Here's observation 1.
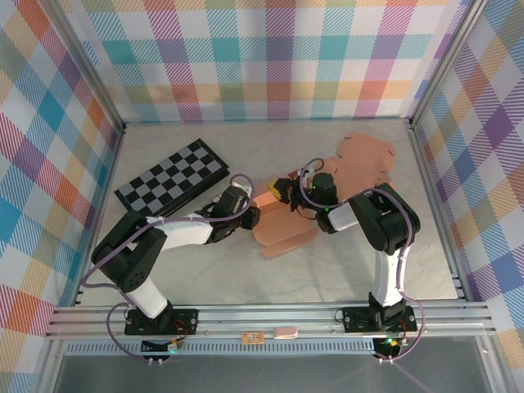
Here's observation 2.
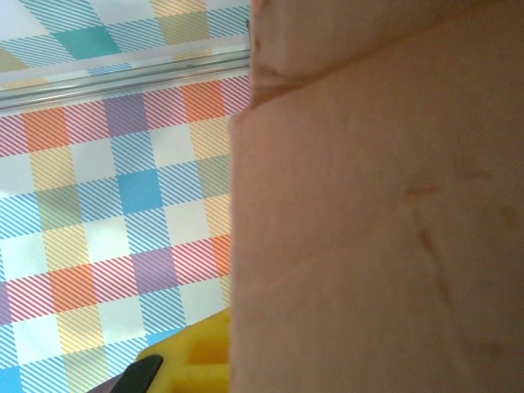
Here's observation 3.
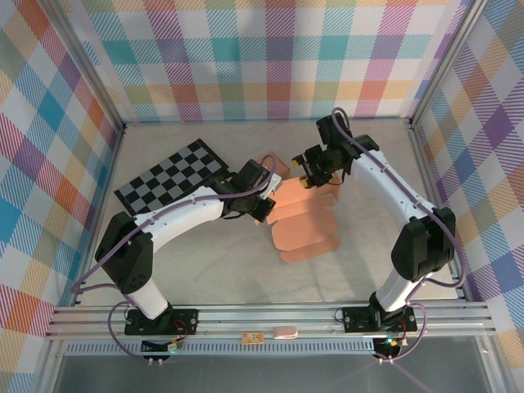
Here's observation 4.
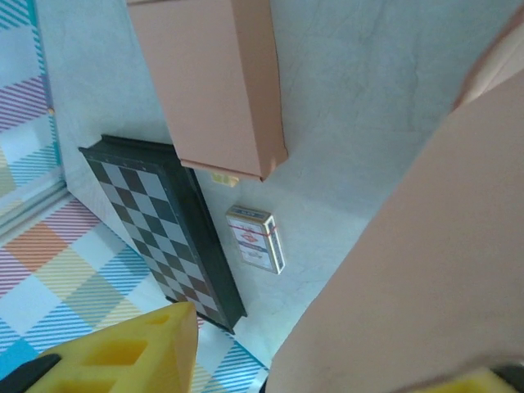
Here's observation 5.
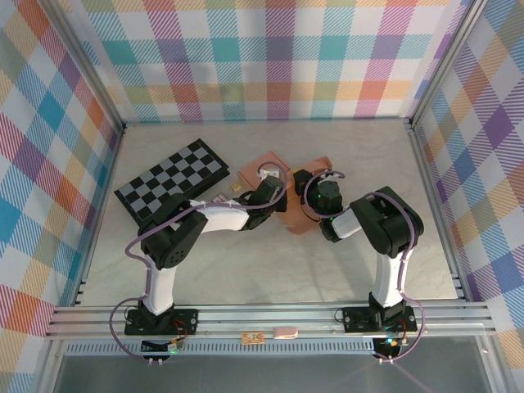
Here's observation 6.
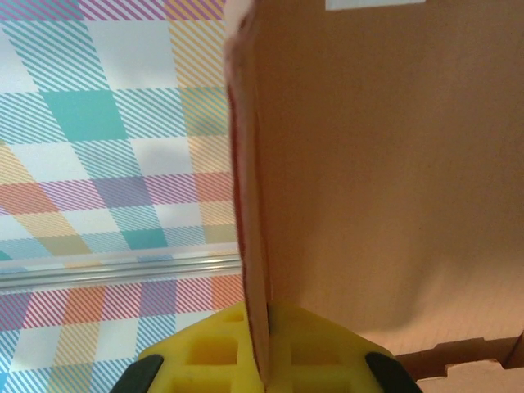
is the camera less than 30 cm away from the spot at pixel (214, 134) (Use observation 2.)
No

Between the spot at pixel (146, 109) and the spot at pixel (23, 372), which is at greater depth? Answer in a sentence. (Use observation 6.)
It's the spot at pixel (23, 372).

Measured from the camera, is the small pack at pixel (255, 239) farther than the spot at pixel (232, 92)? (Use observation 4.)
Yes

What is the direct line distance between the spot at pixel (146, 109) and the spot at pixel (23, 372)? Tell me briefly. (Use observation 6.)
~65.3 cm

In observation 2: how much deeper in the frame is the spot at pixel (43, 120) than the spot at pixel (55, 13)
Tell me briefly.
Something like 20.6 cm.

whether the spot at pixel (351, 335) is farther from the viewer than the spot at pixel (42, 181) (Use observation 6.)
No

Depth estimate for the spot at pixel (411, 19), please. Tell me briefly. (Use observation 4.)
Roughly 19.0 cm.

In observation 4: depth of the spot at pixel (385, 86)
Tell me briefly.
22.1 cm from the camera.

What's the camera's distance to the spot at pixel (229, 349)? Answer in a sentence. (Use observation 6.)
It's roughly 7.1 cm from the lens.

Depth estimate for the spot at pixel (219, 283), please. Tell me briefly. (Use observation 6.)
Estimated at 82.3 cm.

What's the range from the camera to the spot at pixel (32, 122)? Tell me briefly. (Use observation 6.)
About 44.6 cm from the camera.

